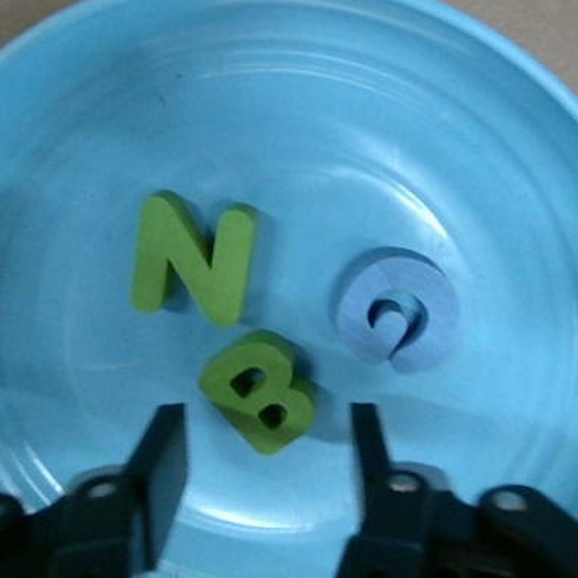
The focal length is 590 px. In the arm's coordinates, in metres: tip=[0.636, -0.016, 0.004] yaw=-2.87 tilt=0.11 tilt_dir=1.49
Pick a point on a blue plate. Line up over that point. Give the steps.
Blue plate: pixel (330, 101)
Spot straight below the gripper: (266, 433)
Offset right in the image ≈ 0.017 m
Offset up in the image ≈ 0.090 m
Image right, in the arm's axes = (cos(yaw), sin(yaw)) = (cos(-2.87), sin(-2.87)) = (-0.963, -0.268)
Image up, in the arm's axes = (-sin(yaw), cos(yaw)) = (0.268, -0.963)
Move = offset right × image right + offset up × image up = 0.017 × (-0.963, -0.268) + 0.090 × (0.268, -0.963) = (0.008, -0.091) m
New position = tip + move = (0.636, -0.016) + (0.008, -0.091) = (0.644, -0.107) m
Length of the move = √(0.008² + (-0.091)²) = 0.091 m
Lined up before the move (within 0.02 m)? 0.091 ≥ 0.02, so no
